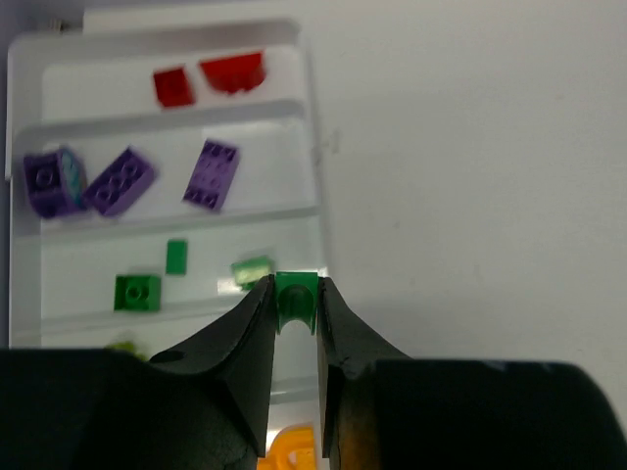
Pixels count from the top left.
Question: If this photo were rotated 180 degrees, would the purple brick near x=55, y=173 end up to the left or right of the small red lego near x=233, y=73?
Answer: right

Question: If this picture were rotated 90 degrees counterclockwise, which of the purple brick near x=55, y=173 or the small red lego near x=233, y=73 would be further left?
Answer: the small red lego

Question: Wiping the photo from its left edge toward its right edge, which gets reached sooner, the small red lego near x=233, y=73 or the small dark green lego near x=138, y=293?
Answer: the small dark green lego

Question: After spinning the image a full circle, would the small dark green lego near x=138, y=293 lie right or left of centre?
Answer: left

Question: Suppose the purple brick near x=55, y=173 gets flicked horizontally so it leaves the picture as soon as possible. Does it go left or right?
Answer: left

Question: Say someone nudges the purple lego near x=127, y=178 straight away from the middle of the picture. Would it slide left or right?
Answer: left

